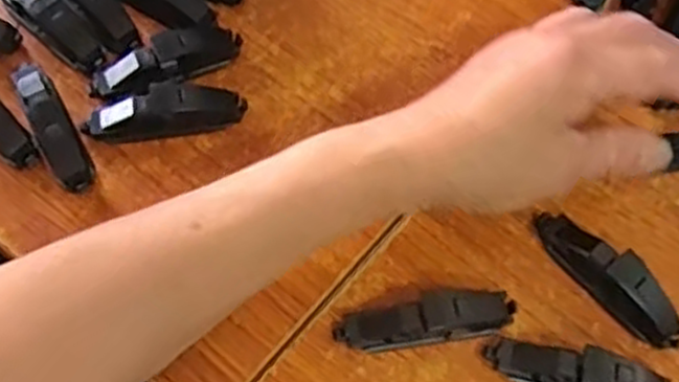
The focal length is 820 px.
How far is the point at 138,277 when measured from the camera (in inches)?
12.00

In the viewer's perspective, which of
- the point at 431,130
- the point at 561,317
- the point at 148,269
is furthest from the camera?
the point at 561,317

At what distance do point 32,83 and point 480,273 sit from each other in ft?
0.80

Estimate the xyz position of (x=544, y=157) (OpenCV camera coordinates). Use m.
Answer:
(0.085, -0.014, 0.347)

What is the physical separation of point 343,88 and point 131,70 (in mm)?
111

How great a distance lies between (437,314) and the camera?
0.36 metres

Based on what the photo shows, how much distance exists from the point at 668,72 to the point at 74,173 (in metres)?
0.27

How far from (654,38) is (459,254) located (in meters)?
0.13

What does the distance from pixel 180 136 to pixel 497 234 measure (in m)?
0.17

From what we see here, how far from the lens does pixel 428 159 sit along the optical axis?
0.34 meters

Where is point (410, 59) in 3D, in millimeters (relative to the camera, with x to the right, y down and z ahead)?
(38, -71, 445)

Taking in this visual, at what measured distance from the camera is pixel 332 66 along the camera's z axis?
439mm

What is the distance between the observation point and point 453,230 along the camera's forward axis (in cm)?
40.0

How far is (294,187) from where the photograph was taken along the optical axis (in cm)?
32.6

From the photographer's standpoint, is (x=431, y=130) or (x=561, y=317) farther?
(x=561, y=317)

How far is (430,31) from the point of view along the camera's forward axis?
0.46 m

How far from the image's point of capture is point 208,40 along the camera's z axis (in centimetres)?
42.9

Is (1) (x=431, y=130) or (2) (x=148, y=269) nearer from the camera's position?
(2) (x=148, y=269)

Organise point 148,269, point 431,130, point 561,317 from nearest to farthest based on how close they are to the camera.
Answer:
point 148,269 < point 431,130 < point 561,317

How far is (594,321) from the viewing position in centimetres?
38.8

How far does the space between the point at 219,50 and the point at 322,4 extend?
66 millimetres

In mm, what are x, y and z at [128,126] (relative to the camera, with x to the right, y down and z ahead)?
(-106, -32, 403)

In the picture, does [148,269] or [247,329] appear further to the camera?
[247,329]
